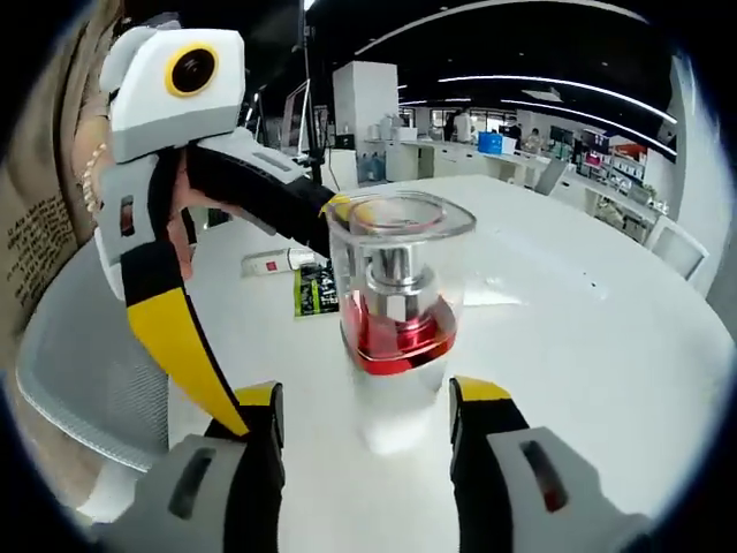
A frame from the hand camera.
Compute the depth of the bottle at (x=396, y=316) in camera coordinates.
7 cm
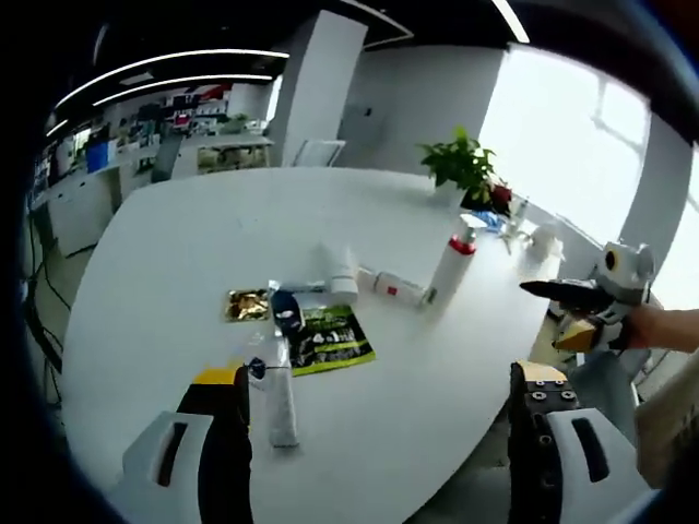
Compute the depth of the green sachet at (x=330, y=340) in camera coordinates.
28 cm
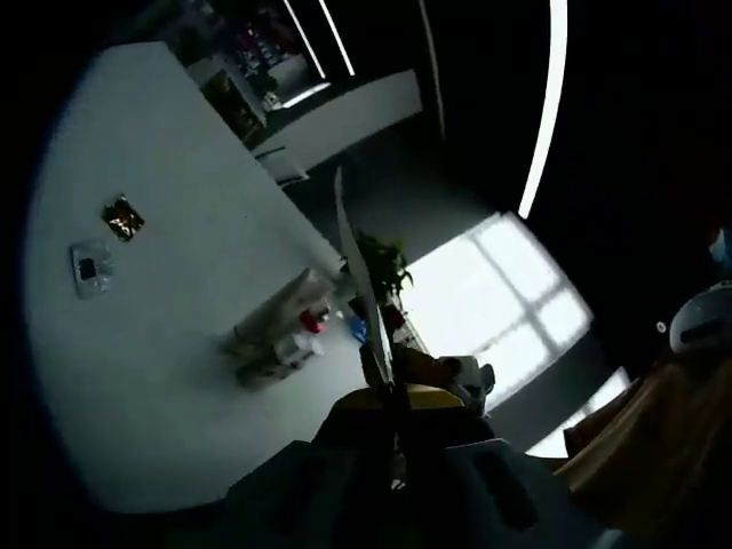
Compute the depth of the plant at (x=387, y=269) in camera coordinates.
109 cm
